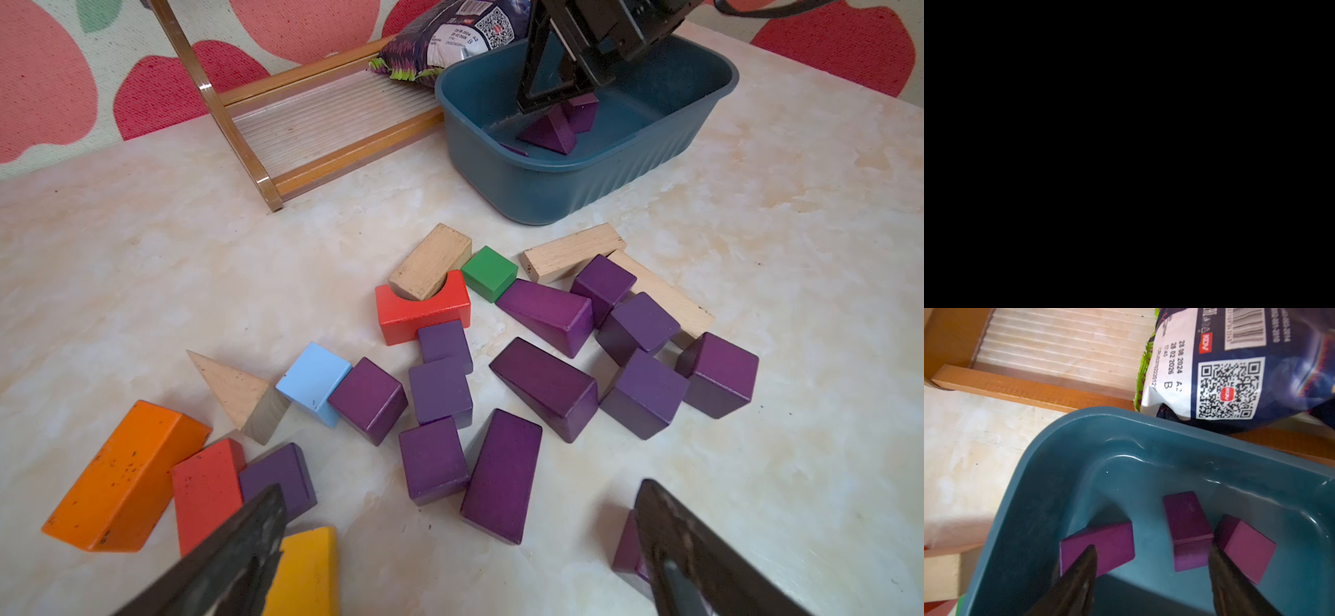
Figure out the three-component gripper-frame offset to the storage bin at (1052, 478).
[A] left by 2.7 inches, up by 0.8 inches and forward by 1.5 inches
[B] right by 2.7 inches, down by 0.8 inches and forward by 1.5 inches
[C] right by 2.7 inches, up by 0.8 inches and forward by 1.5 inches
[D] left by 2.7 inches, down by 0.8 inches and forward by 1.5 inches
A
Tell me how to nudge the arm so it's aiming right at the wooden shelf rack at (1023, 388).
[A] right by 4.5 inches and down by 2.8 inches
[B] left by 4.5 inches and down by 2.8 inches
[C] right by 4.5 inches and up by 2.8 inches
[D] left by 4.5 inches and up by 2.8 inches
D
How far must the end effector move forward until its tips are level with the wooden shelf rack at (1023, 388)?
[A] 3.9 inches
[B] 7.8 inches
A
gripper pushed 0.63 inches where it points... still short of the snack bag at (1237, 375)?
[A] Yes
[B] No
A
